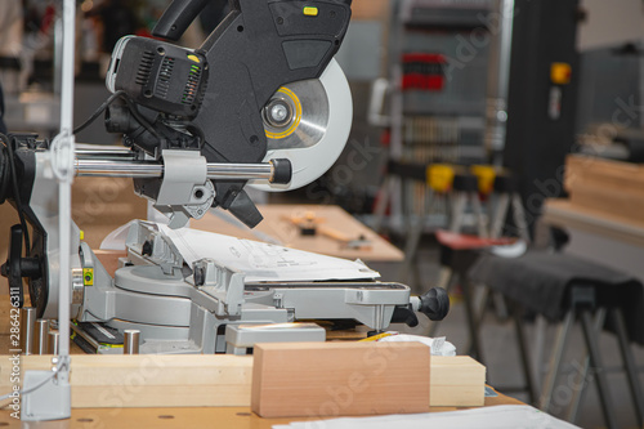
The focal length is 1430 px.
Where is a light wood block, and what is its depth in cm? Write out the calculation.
Position in the image: (340, 379)
Edge pixels: (253, 381), (428, 376)
Size in pixels = sqrt((428 - 253)^2 + (381 - 376)^2) = 175 px
Real size: about 24.8 cm
Distance = focal length * real size / size in pixels = 1430 * 24.8 / 175 = 202.7 cm
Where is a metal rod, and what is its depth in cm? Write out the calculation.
Position in the image: (157, 169)
Edge pixels: (75, 166), (271, 171)
Size in pixels = sqrt((271 - 75)^2 + (171 - 166)^2) = 196 px
Real size: about 29.4 cm
Distance = focal length * real size / size in pixels = 1430 * 29.4 / 196 = 214.5 cm
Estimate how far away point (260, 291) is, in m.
2.28
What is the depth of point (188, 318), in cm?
225.8
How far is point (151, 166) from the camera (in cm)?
216.0
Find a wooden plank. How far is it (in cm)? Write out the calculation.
Position in the image: (160, 396)
Edge pixels: (72, 397), (249, 394)
Size in pixels = sqrt((249 - 72)^2 + (397 - 394)^2) = 177 px
Real size: about 25.1 cm
Distance = focal length * real size / size in pixels = 1430 * 25.1 / 177 = 202.8 cm
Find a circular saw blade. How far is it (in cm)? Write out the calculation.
Position in the image: (311, 126)
Edge pixels: (280, 191), (339, 65)
Size in pixels = sqrt((339 - 280)^2 + (191 - 65)^2) = 139 px
Real size: about 23.9 cm
Distance = focal length * real size / size in pixels = 1430 * 23.9 / 139 = 245.9 cm
